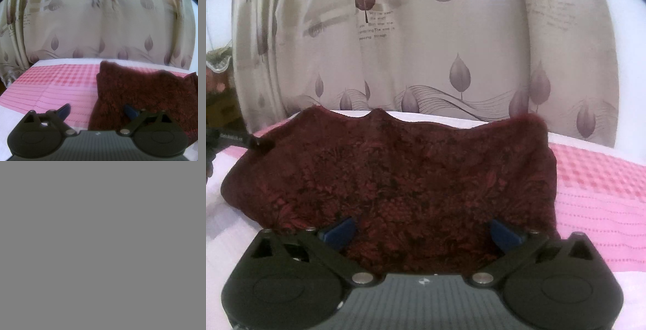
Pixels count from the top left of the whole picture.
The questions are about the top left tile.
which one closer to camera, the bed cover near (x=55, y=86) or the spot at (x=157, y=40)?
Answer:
the bed cover near (x=55, y=86)
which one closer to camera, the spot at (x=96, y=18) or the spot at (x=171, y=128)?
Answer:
the spot at (x=171, y=128)
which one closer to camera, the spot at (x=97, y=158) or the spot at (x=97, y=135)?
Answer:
the spot at (x=97, y=158)
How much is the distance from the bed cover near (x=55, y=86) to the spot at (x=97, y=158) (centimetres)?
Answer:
27.8 cm or so.
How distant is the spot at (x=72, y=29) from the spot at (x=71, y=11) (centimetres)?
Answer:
Around 9.1 cm, point to point.
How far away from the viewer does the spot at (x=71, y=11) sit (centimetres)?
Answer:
Roughly 31.6 cm from the viewpoint.
